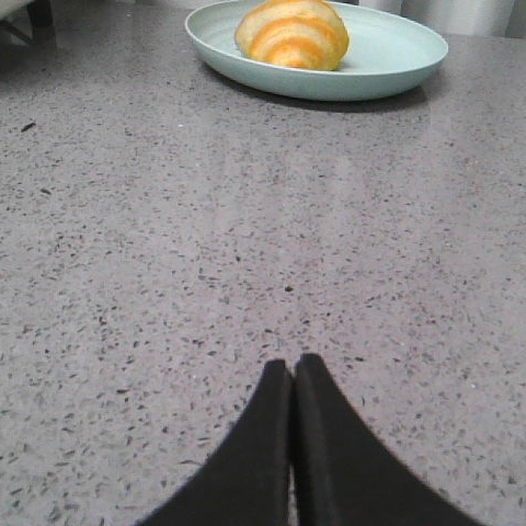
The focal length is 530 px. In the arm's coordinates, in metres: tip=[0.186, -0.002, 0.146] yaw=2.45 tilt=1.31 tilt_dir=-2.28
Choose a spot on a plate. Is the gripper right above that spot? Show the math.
Plate: pixel (401, 55)
Going straight down, the gripper lands at: (287, 513)
Offset right in the picture ~ 0.096 m
Offset up in the picture ~ 0.384 m
Picture right, in the arm's axes = (cos(yaw), sin(yaw)) = (cos(2.45), sin(2.45)) = (-0.770, 0.638)
Picture up, in the arm's axes = (-sin(yaw), cos(yaw)) = (-0.638, -0.770)
Move = offset right * picture right + offset up * picture up = 0.096 * (-0.770, 0.638) + 0.384 * (-0.638, -0.770) = (-0.319, -0.234) m
Goal = tip + move = (0.186, -0.002) + (-0.319, -0.234) = (-0.133, -0.236) m
Length of the move = sqrt((-0.319)**2 + (-0.234)**2) = 0.396 m
Lined up (within 0.02 m)? 0.396 >= 0.02, so no
